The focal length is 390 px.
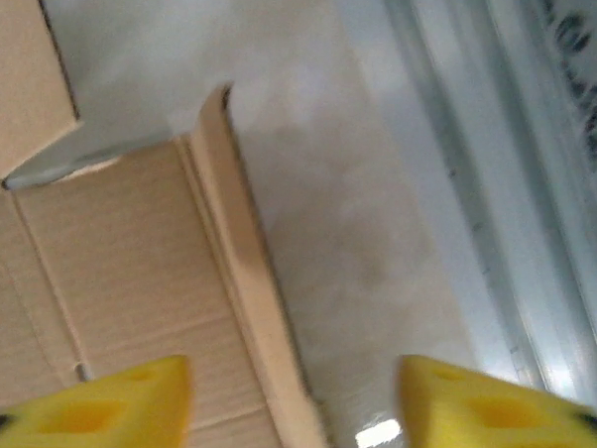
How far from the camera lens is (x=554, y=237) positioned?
12.8 cm

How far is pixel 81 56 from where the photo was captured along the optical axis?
0.355ft

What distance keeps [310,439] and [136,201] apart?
9.4cm

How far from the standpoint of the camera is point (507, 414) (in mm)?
71

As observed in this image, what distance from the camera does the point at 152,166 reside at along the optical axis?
112mm

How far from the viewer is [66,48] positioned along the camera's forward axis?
0.11m

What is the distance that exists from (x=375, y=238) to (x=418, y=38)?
0.205 feet

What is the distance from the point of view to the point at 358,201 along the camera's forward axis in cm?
11.5

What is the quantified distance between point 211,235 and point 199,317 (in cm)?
2.7

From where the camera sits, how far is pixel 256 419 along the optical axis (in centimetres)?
12.5

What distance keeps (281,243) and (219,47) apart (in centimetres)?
5.8

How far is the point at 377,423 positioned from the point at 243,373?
0.05 meters

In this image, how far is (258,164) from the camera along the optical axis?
113 millimetres

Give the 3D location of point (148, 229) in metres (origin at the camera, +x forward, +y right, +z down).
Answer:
(0.116, -0.045, 0.002)

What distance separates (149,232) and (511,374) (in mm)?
129

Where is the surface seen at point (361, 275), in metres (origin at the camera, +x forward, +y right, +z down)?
(0.119, 0.019, 0.015)

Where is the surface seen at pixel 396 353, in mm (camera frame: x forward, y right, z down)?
(122, 31, 41)

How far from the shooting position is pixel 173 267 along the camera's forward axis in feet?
0.38
